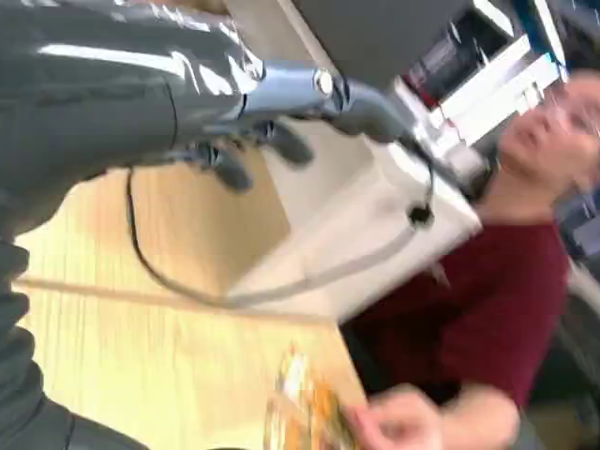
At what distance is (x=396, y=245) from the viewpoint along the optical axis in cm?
47.3

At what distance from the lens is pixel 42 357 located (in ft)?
0.94

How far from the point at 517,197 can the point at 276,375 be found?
490 millimetres

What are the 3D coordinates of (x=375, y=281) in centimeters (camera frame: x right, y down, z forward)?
(9.7, 7.3, 52.7)

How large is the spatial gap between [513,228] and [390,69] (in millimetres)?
386

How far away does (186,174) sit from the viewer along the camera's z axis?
1.859 ft

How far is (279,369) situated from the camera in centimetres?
45.5

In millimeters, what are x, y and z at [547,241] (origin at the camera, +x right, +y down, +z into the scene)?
(381, 25, 629)

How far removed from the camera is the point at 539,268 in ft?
1.98

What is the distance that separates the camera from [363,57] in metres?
0.42

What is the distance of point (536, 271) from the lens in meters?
0.60

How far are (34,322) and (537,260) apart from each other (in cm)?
63.6

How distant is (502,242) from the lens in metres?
0.64
